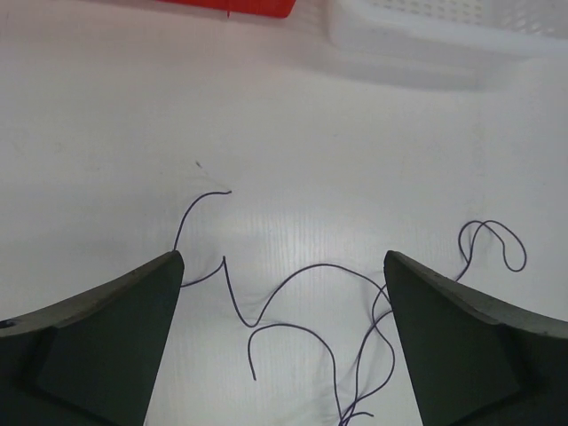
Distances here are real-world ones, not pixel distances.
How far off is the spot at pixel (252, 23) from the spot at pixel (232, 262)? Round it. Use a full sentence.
The real-world distance between the spot at pixel (232, 262) and the spot at pixel (252, 23) is approximately 23 cm.
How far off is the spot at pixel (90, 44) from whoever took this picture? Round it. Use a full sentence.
In this image, the depth of the spot at pixel (90, 44) is roughly 30 cm.
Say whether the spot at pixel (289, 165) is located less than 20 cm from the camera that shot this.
no
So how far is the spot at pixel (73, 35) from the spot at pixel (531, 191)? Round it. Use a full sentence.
Measured point to point, the spot at pixel (73, 35) and the spot at pixel (531, 191) are 48 cm apart.
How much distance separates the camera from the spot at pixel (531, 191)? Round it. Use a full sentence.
The camera sees the spot at pixel (531, 191) at a depth of 39 cm.
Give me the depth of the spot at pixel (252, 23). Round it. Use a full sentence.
From where the picture was taken, the spot at pixel (252, 23) is about 33 cm away.
